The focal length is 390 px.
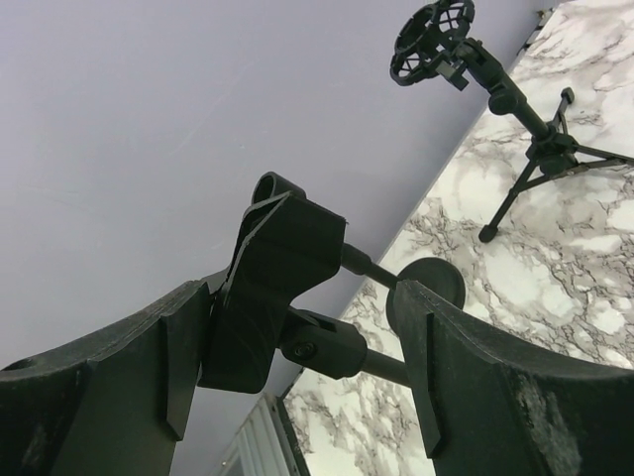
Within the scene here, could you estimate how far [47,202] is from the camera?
0.45 m

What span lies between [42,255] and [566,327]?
569 mm

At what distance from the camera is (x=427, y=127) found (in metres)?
0.58

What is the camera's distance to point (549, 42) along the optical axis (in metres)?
0.51

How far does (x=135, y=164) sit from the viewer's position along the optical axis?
1.527 feet

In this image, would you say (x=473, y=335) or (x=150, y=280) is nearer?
(x=473, y=335)

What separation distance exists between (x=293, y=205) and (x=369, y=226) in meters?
0.48

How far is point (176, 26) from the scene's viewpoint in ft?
1.42

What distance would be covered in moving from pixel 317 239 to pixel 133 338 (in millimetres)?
66

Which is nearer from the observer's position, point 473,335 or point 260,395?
point 473,335

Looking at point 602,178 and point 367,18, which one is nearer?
point 602,178

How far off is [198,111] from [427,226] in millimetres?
331

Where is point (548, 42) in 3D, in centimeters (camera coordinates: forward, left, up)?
(51.0, -30.3, 26.2)

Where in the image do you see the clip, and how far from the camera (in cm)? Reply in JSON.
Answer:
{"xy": [277, 268], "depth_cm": 13.5}

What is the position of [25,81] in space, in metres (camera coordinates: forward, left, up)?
(0.399, 0.306, 0.164)

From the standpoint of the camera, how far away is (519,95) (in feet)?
1.03

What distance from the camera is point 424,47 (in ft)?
1.16

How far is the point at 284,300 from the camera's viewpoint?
143 millimetres
